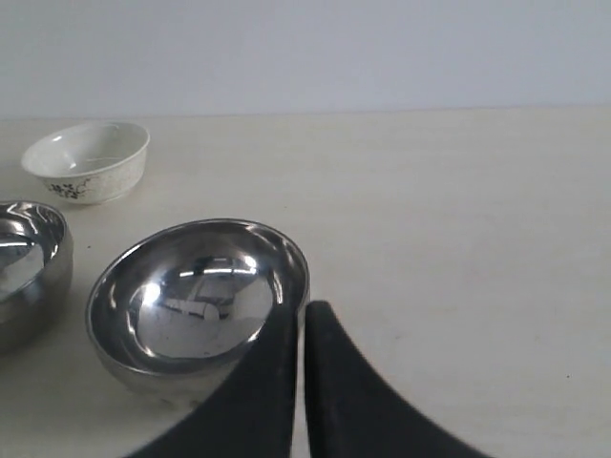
Question: checking depth order, the spot at (154, 138) or the white bowl located at (88, 160) nearer the camera?
Answer: the white bowl located at (88, 160)

Question: checking depth order, the spot at (63, 309) or the spot at (410, 135) nearer the camera?
Answer: the spot at (63, 309)

Question: Is the spot at (540, 62) out past 1100 mm from the camera?
Answer: no

Question: Let me know the depth of the spot at (142, 352). (Unit: millimetres)
Answer: about 281 mm

